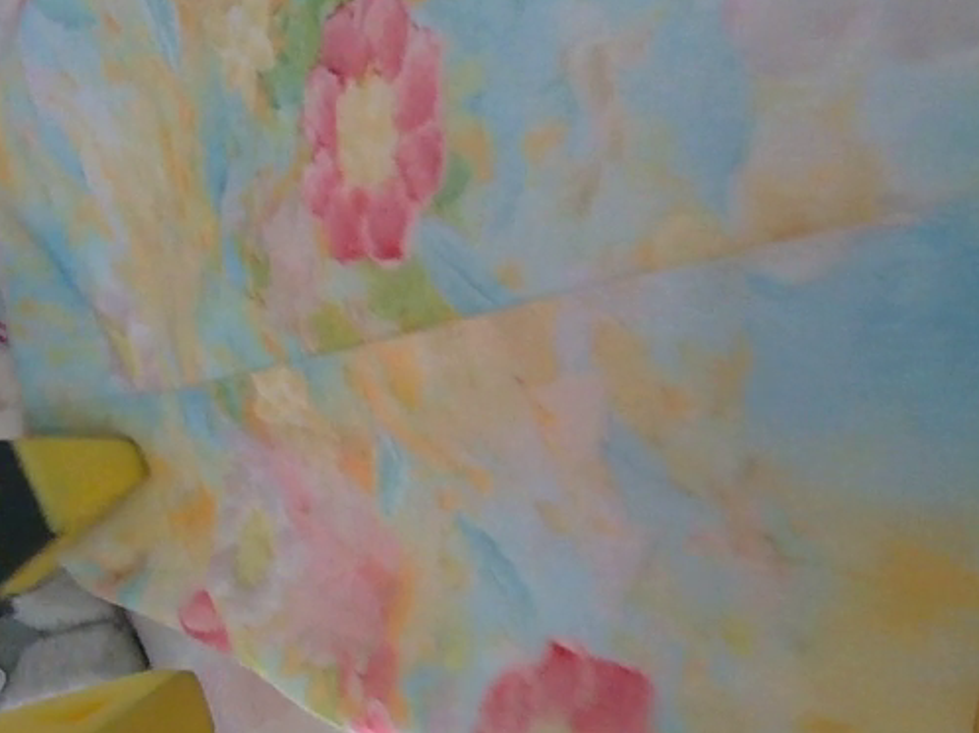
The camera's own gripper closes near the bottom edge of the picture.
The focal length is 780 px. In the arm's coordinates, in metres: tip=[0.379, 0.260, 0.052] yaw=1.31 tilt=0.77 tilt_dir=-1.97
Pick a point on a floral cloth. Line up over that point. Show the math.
Floral cloth: at (641, 360)
Where the gripper would land: (762, 580)
Gap right in the picture ≈ -0.024 m
Gap up in the picture ≈ 0.030 m
Picture right, in the arm's axes = (cos(yaw), sin(yaw)) = (cos(1.31), sin(1.31)) = (0.258, 0.966)
Picture up, in the arm's axes = (-sin(yaw), cos(yaw)) = (-0.966, 0.258)
Move = gap right × picture right + gap up × picture up = -0.024 × (0.258, 0.966) + 0.030 × (-0.966, 0.258) = (-0.035, -0.015) m
New position = tip + move = (0.379, 0.260) + (-0.035, -0.015) = (0.344, 0.245) m
Length of the move = √((-0.035)² + (-0.015)²) = 0.038 m
Lined up before the move (within 0.02 m)? 0.038 ≥ 0.02, so no
